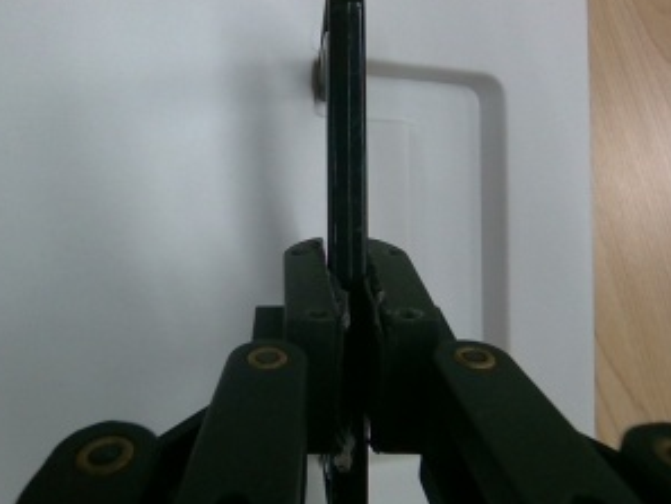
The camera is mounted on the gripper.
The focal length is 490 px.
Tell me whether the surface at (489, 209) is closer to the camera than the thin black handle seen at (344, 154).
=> no
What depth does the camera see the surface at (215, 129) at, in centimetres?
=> 12 centimetres
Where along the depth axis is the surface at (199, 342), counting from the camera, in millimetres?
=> 123 millimetres
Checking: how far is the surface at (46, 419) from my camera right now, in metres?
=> 0.11 metres
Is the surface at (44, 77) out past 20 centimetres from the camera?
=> no
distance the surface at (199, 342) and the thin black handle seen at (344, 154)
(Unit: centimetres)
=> 6 centimetres
